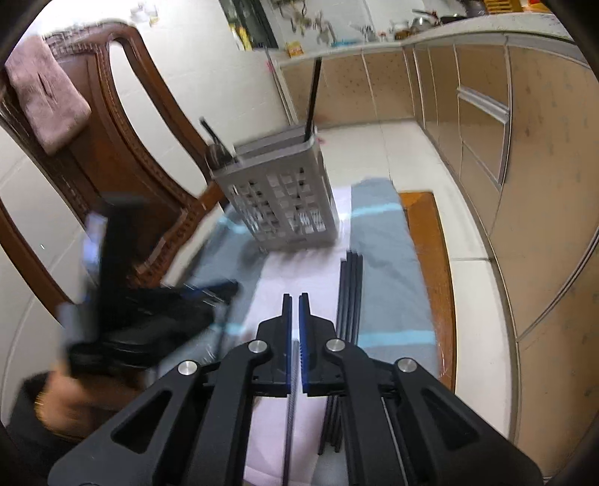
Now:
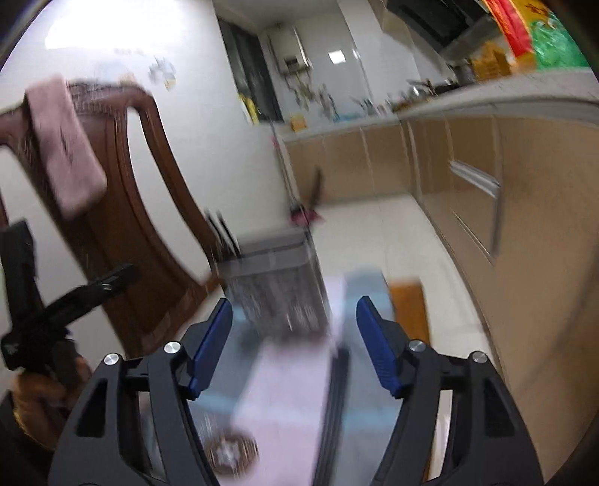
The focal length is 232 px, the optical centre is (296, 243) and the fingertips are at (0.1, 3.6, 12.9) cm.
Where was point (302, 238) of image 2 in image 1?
[303, 131]
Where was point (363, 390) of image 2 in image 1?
[379, 299]
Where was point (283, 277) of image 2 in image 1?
[284, 171]
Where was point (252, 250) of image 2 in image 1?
[249, 150]
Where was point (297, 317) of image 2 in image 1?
[301, 218]
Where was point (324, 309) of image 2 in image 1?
[331, 210]
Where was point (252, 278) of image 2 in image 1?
[248, 177]
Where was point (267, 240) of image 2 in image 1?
[265, 137]
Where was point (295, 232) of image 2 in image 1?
[295, 127]
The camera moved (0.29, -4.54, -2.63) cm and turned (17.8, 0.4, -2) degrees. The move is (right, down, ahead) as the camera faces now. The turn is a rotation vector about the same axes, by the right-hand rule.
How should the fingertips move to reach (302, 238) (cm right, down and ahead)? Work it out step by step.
Match in image 1: (303, 131)
Lens distortion: too large to triangulate
Estimated depth ≈ 34.3 cm
Right of the camera = (x − centre x) × depth / focal length = (302 − 296) × 34.3 / 232 = 0.9 cm
Down from the camera = (y − centre y) × depth / focal length = (238 − 243) × 34.3 / 232 = -0.7 cm
Offset = (right, down, depth) − fingertips = (0.9, -0.7, 34.3) − (0.1, 3.6, 12.9) = (0.8, -4.3, 21.4) cm
Between the fingers? no
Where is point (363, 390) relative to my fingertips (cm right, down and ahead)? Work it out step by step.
Match in image 1: (379, 299)
Lens distortion: too large to triangulate
Estimated depth ≈ 23.5 cm
Right of the camera ≈ 8.2 cm
Down from the camera ≈ 18.2 cm
Offset = (right, down, depth) − fingertips = (8.2, 18.2, 23.5) − (0.1, 3.6, 12.9) = (8.1, 14.6, 10.6) cm
Between the fingers? no
